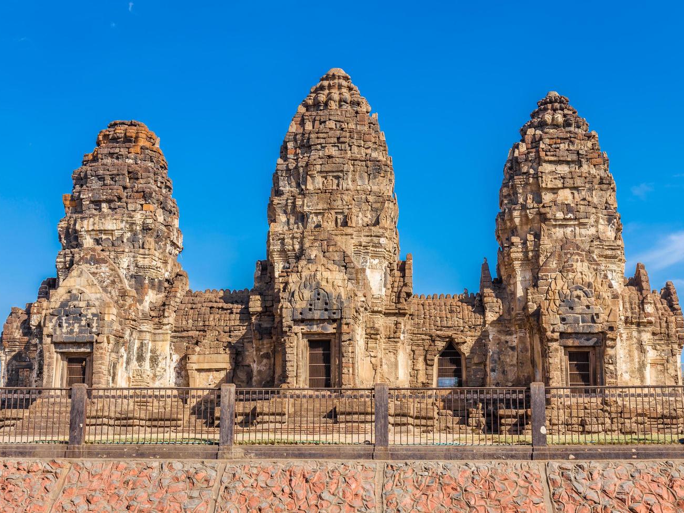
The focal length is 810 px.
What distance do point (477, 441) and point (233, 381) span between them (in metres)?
12.0

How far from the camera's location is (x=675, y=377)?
25417mm

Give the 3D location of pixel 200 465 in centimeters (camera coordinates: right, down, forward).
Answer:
(-267, 393, 1535)

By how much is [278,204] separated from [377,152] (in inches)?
154

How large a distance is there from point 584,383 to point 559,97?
1041 cm

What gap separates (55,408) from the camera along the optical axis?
76.6 ft

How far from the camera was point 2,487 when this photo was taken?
15.4 metres

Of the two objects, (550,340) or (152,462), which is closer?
(152,462)

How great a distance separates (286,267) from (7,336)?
12260 millimetres

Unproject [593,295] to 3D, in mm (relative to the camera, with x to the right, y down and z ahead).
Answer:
(7449, 1156, 24033)

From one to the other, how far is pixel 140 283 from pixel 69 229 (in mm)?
3457

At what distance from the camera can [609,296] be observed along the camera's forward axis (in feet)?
79.0

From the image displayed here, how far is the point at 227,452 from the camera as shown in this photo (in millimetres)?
15599

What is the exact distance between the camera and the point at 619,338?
2532 centimetres

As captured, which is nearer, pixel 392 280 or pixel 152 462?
pixel 152 462

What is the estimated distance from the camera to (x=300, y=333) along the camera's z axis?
2420cm

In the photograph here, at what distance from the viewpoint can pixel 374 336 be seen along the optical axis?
26020 millimetres

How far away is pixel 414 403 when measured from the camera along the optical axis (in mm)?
20572

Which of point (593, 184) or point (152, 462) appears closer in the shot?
point (152, 462)

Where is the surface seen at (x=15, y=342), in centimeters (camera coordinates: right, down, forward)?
(-1260, 333, 3161)

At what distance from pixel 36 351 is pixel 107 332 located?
3036mm
